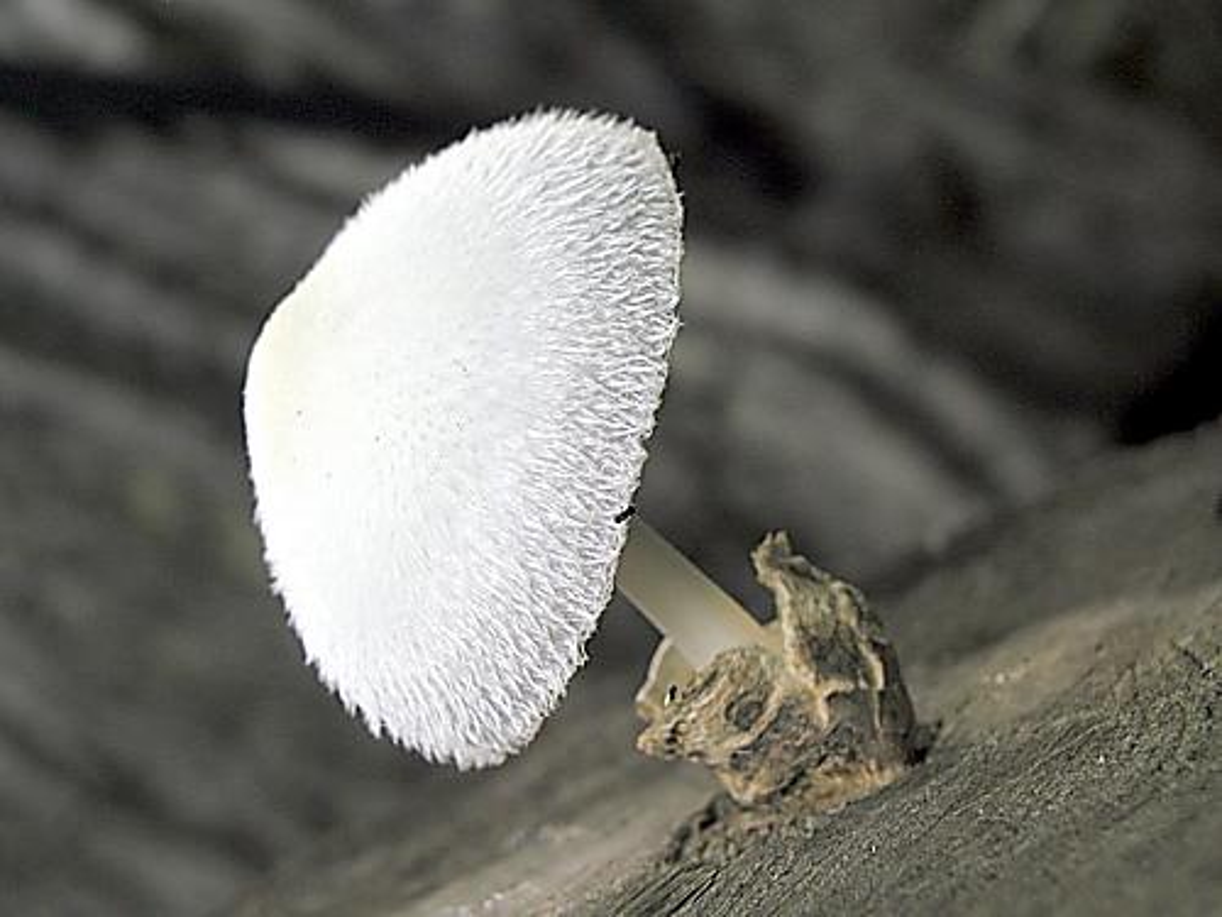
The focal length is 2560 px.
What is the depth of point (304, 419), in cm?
31.7
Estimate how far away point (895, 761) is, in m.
0.328
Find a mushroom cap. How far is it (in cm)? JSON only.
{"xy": [470, 426], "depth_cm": 30.0}
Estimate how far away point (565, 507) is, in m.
0.298
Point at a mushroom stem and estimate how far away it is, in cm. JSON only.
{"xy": [683, 600], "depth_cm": 33.6}
